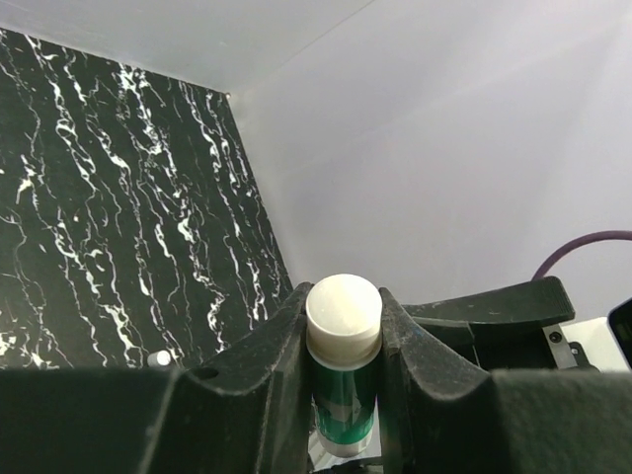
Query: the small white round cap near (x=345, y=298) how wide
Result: About 17 millimetres.
